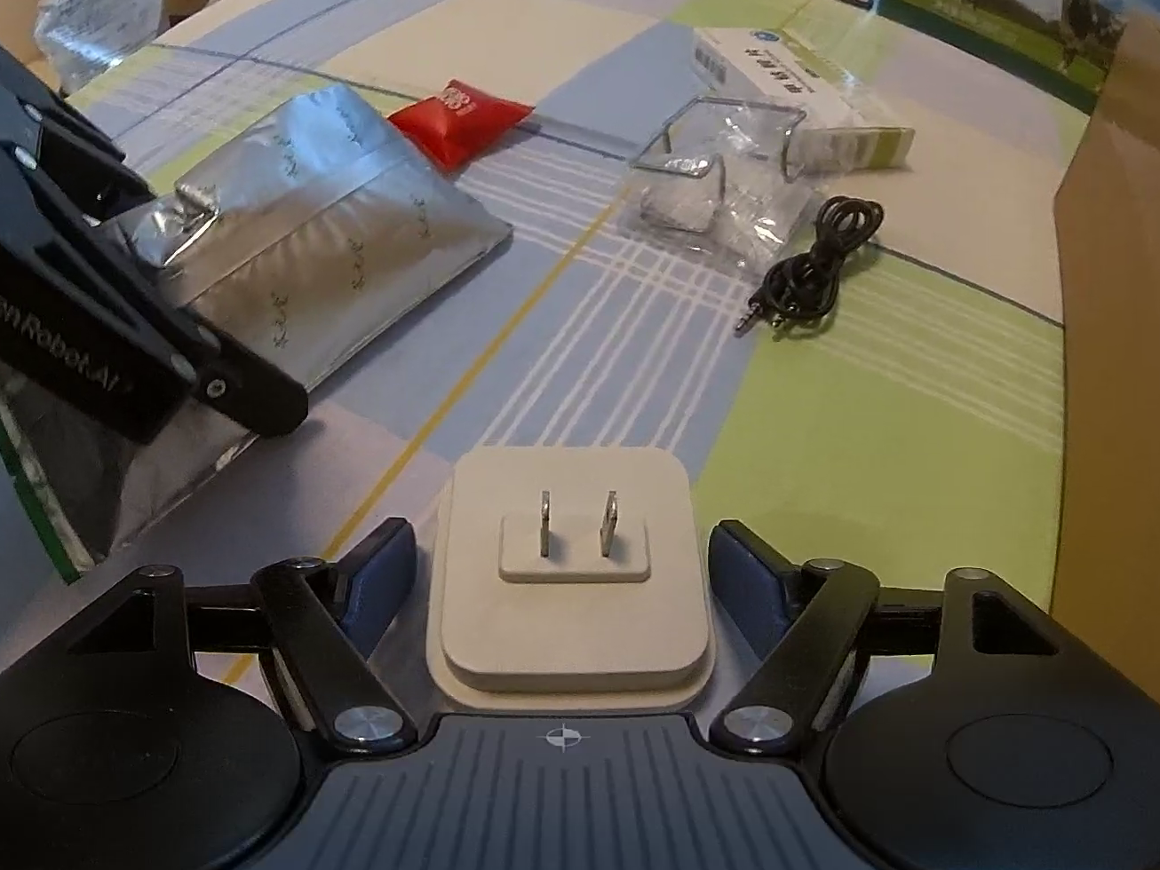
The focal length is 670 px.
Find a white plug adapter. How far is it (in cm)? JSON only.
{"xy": [566, 597], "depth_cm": 11.5}
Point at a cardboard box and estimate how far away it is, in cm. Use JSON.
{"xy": [743, 65], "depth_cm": 30.7}
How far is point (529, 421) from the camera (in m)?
0.20
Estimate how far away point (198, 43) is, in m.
0.39
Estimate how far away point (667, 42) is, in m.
0.38
